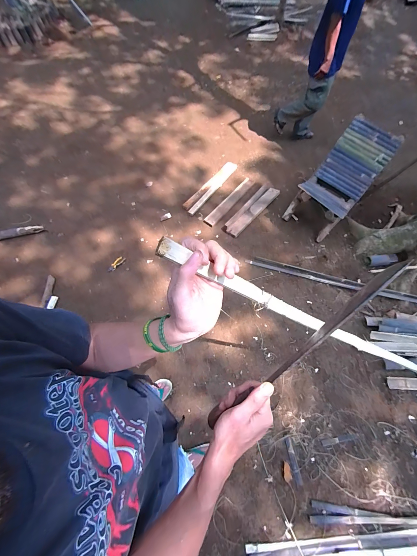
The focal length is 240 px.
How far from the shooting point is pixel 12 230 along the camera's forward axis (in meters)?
1.863

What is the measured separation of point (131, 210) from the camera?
2.152m

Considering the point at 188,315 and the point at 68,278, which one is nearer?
the point at 188,315

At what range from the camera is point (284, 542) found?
1.082 meters

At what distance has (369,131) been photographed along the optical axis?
1.799 metres

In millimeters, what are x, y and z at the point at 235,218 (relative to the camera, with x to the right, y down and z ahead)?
(231, -510, 2054)

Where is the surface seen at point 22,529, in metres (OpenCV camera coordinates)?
(-0.134, 0.181, 0.173)

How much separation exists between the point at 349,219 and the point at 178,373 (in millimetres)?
2012

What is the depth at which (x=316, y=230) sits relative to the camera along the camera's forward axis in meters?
2.139

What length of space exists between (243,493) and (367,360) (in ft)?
3.431

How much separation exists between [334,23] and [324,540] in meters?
3.101

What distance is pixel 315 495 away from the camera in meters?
1.179

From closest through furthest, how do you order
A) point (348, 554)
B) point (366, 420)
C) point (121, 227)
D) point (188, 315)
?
point (188, 315) < point (348, 554) < point (366, 420) < point (121, 227)

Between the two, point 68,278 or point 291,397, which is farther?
point 68,278

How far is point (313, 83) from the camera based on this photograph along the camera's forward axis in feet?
6.844

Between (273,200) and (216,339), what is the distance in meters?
1.423

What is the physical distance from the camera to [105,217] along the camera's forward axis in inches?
81.75

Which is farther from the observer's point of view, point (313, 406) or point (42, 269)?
point (42, 269)

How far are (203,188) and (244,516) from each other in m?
2.234

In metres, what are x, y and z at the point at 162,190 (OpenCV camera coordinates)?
(-0.422, -0.811, 2.227)

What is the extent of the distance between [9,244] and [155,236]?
1091 millimetres

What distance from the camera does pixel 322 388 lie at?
1.435 m

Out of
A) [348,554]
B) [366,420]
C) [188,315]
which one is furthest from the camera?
[366,420]
